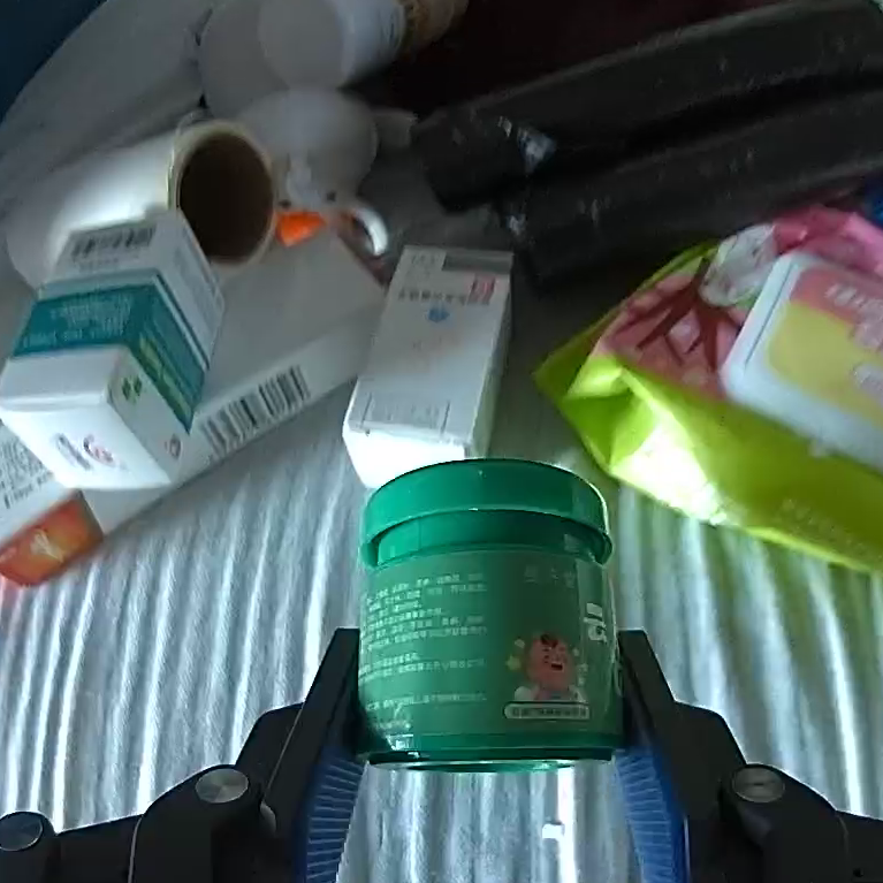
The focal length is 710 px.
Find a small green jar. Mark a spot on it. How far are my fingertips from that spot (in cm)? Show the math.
Where the fingertips would meet: pixel (491, 650), depth ≈ 13.1 cm
Small green jar: pixel (489, 604), depth ≈ 9.4 cm
Ahead = object depth − fingertip depth = 9.4 − 13.1 = -3.7 cm
Right of the fingertips ≈ 0.0 cm
Down from the fingertips ≈ -1.6 cm
Distance = √(ahead² + right² + down²) = √((-3.7)² + 0.0² + (-1.6)²) = 4.0 cm
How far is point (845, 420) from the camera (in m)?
0.149
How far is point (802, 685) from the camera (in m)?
0.152
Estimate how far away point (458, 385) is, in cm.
16.5
